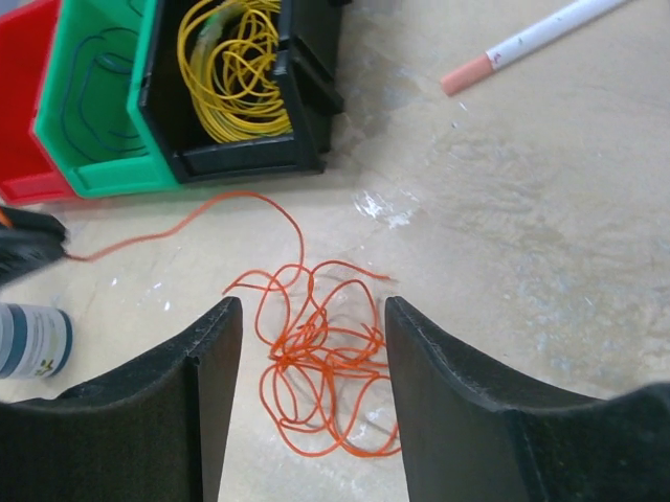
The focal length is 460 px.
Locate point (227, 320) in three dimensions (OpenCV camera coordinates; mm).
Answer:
(-29, 19, 121)

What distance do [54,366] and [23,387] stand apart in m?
0.065

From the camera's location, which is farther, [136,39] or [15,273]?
[136,39]

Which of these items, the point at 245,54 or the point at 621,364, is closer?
the point at 621,364

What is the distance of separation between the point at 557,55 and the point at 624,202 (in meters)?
0.095

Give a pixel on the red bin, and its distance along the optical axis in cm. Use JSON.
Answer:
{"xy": [23, 183], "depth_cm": 41.5}

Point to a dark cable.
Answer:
[113, 64]

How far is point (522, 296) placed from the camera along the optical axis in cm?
24.6

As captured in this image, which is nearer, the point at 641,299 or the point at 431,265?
the point at 641,299

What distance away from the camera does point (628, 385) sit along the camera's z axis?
21.7cm

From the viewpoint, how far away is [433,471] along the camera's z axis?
0.293 ft

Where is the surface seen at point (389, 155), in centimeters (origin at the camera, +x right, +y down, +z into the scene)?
(3.5, -6.2, 30.0)

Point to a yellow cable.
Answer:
(237, 63)

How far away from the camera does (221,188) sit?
14.17 inches

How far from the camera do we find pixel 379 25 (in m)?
0.326

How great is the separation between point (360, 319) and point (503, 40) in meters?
0.193

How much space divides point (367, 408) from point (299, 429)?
4.9cm

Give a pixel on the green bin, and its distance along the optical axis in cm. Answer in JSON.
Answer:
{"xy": [116, 178], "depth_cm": 36.1}

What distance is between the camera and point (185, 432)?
0.085m

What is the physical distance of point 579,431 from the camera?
4.6 cm

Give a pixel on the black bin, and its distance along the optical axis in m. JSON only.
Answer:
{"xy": [247, 161], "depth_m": 0.307}

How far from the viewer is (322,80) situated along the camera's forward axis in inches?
11.30

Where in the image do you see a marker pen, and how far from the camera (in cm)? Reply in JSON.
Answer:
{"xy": [535, 43], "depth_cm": 26.8}
